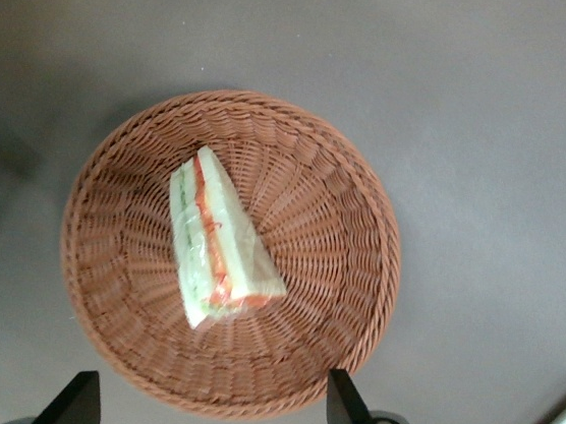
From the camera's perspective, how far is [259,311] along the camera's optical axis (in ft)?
1.25

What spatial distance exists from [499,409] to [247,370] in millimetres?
262

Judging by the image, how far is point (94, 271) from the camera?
0.36 meters

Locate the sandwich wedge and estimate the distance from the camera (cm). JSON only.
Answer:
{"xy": [216, 241], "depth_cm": 28.0}

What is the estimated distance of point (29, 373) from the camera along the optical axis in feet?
1.38

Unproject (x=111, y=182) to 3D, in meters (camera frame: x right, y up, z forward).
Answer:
(-0.151, 0.026, 0.342)

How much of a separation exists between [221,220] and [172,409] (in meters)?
0.26

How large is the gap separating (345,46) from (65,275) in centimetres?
32.1

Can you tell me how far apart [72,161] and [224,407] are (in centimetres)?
27.6

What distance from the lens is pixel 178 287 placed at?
37.9 centimetres

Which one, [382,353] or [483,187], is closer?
[483,187]

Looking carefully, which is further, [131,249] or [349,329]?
[131,249]

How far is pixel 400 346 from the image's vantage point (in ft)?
1.31

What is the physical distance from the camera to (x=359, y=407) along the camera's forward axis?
0.12 meters

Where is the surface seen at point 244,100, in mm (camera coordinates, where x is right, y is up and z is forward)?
(-30, 88, 313)

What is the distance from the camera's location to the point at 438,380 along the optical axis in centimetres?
40.4

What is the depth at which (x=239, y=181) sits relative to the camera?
357 millimetres

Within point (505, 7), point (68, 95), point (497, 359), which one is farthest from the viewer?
point (497, 359)
